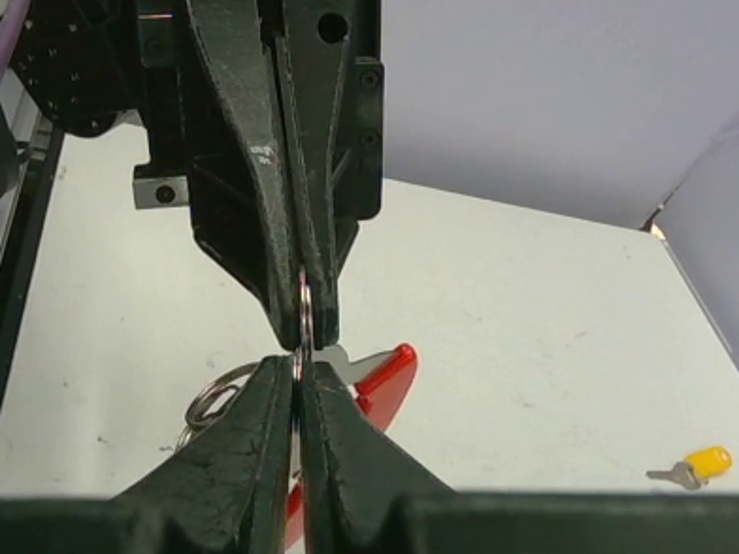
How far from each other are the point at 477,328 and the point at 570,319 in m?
0.118

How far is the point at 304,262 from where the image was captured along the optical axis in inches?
6.53

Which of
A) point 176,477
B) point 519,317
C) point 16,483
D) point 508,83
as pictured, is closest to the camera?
point 176,477

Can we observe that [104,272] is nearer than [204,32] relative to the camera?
No

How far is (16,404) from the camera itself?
468 mm

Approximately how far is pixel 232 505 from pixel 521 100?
0.805 m

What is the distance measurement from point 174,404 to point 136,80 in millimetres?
278

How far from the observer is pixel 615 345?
0.759 meters

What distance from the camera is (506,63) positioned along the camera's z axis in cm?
79.5

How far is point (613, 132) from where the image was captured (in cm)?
88.3

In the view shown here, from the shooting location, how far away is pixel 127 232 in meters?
0.618

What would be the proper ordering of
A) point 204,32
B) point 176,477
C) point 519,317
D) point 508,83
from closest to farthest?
point 176,477 < point 204,32 < point 519,317 < point 508,83

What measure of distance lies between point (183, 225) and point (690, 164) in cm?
62.7

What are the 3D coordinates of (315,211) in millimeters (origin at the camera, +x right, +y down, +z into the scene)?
(-13, -15, 172)

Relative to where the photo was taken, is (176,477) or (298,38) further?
(298,38)

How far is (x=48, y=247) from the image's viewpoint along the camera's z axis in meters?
0.572

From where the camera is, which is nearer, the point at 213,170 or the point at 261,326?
the point at 213,170

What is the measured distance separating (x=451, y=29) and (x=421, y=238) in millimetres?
212

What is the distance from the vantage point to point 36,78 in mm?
314

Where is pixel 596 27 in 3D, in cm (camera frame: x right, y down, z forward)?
(23.1, -25.6, 78.0)

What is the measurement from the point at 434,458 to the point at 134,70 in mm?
381

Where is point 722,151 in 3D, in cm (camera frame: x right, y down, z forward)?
(40.8, -14.5, 89.2)

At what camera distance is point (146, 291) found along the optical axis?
579mm
